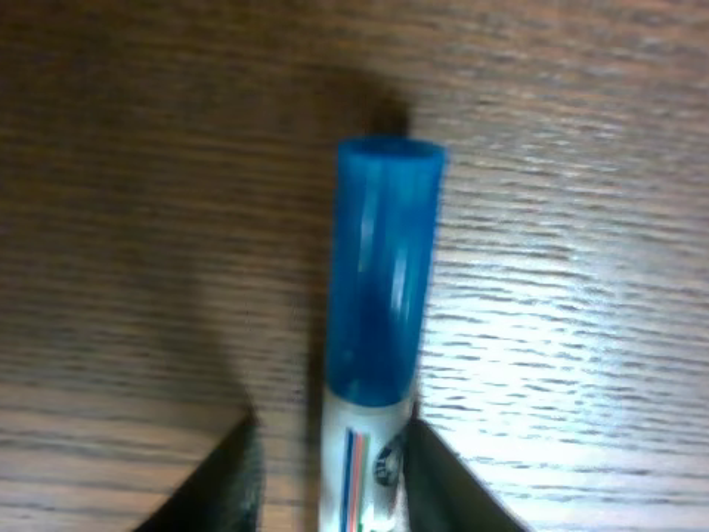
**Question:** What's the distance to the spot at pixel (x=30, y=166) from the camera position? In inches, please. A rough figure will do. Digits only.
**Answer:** 3

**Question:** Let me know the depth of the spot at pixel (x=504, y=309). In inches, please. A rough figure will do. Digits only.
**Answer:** 3

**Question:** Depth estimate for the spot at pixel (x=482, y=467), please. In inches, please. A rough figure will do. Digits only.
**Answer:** 4

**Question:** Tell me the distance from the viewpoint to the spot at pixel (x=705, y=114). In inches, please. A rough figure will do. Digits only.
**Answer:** 3

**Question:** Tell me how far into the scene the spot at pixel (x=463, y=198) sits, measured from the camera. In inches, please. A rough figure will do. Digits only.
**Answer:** 3

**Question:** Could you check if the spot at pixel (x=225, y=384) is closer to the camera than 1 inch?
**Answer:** No

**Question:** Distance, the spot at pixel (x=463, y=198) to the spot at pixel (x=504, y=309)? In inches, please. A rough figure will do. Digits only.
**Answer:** 1

